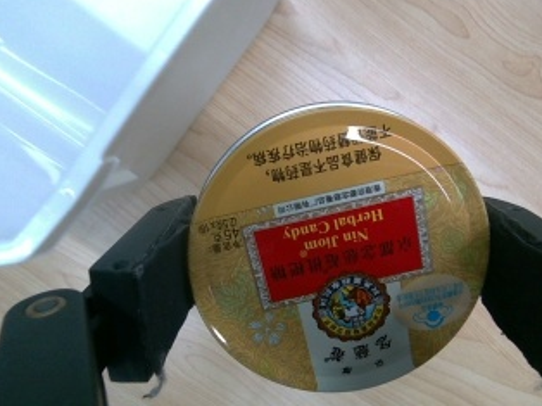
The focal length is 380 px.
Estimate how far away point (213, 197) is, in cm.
7.9
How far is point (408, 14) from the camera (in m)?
0.232
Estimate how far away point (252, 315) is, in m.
0.083
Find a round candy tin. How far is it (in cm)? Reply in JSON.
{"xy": [340, 235], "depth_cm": 8.0}
